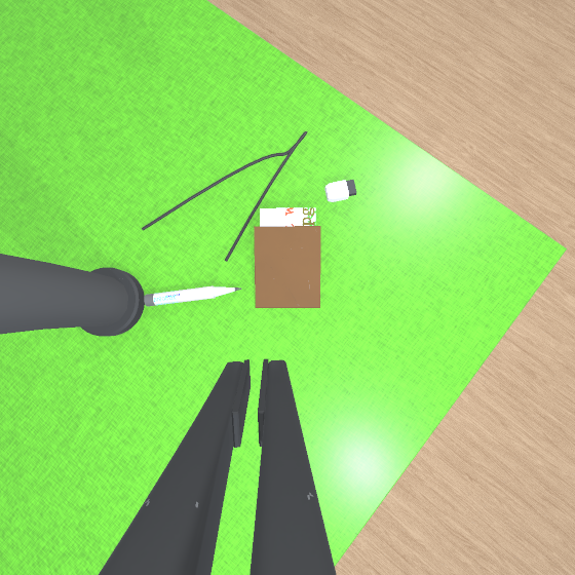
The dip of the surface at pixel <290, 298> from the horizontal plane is 14 degrees.
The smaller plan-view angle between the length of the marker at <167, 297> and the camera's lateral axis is 7 degrees.
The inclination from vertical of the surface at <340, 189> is 88 degrees.
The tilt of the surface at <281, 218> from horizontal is 0 degrees.
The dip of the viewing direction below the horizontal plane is 83 degrees.
